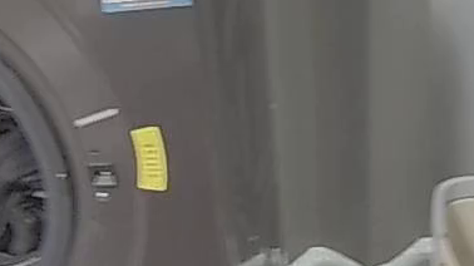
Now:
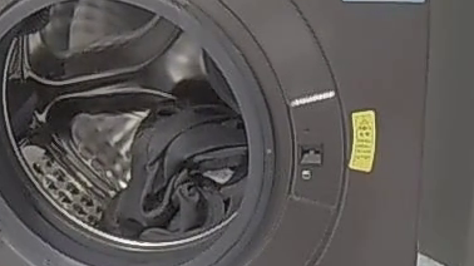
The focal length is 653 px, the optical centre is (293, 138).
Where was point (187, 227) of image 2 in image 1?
[24, 251]
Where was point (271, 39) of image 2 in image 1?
[43, 58]
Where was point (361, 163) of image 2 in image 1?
[153, 182]
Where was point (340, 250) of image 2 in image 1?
out of view
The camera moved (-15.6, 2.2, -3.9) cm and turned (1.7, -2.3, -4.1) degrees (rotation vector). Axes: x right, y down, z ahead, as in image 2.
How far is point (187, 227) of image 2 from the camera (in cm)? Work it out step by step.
Same point in image 1: (24, 251)
Lens distortion: too large to triangulate
Depth ≈ 73.2 cm
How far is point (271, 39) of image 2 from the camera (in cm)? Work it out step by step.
Same point in image 1: (43, 58)
Lens distortion: too large to triangulate
Depth ≈ 55.2 cm
